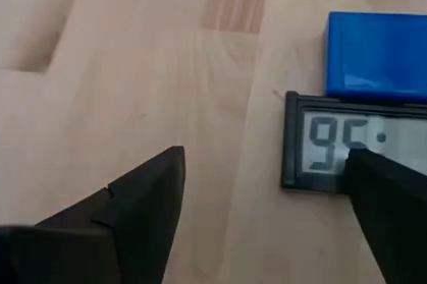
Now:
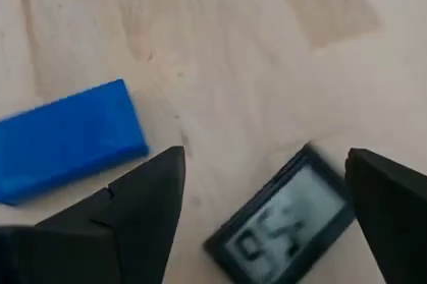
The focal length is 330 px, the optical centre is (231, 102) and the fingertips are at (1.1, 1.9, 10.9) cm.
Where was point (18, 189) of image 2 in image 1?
[361, 91]
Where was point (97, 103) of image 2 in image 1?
out of view
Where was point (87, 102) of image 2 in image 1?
out of view
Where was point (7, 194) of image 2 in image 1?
[348, 91]
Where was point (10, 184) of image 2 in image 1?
[353, 83]
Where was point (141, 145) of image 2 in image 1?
out of view
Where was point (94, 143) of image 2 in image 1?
out of view
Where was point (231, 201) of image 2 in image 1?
out of view
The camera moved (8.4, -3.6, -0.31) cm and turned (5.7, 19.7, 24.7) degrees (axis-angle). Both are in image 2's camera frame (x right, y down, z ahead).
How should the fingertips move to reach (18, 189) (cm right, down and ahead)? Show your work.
Match in image 1: (361, 91)
Lens distortion: small
Without the rotation = (361, 91) rotated by (-5.7, -19.7, -24.7) degrees = (236, 96)
Shift in x = 236 - 18 = 218 px
Pixels from centre = 236 - 231 = 5 px
Depth = (focal length × move right - pixels from centre × move ahead) / shift = (330 × 8.4 - 5 × (-0.31)) / 218 = (2772 - (-1.55)) / 218 = 2773.55 / 218 = 12.7 cm
Right of the camera = (x - centre x) × depth / focal length = (18 - 231) × 12.7 / 330 = -8.2 cm
Down from the camera = (y - centre y) × depth / focal length = (189 - 102) × 12.7 / 330 = 3.3 cm
Offset = (right, down, depth) - fingertips = (-8.2, 3.3, 12.7) - (1.1, 1.9, 10.9) = (-9.3, 1.4, 1.8) cm
Would the fingertips close on that exact spot? no
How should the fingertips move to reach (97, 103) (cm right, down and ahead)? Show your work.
Match in image 1: out of view, so can't triangulate
Estimated depth ≈ 14.4 cm
Right of the camera = (x - centre x) × depth / focal length = (97 - 231) × 14.4 / 330 = -5.8 cm
Down from the camera = (y - centre y) × depth / focal length = (103 - 102) × 14.4 / 330 = 0.0 cm
Offset = (right, down, depth) - fingertips = (-5.8, 0.0, 14.4) - (1.1, 1.9, 10.9) = (-6.9, -1.9, 3.5) cm
Would the fingertips close on that exact spot? no
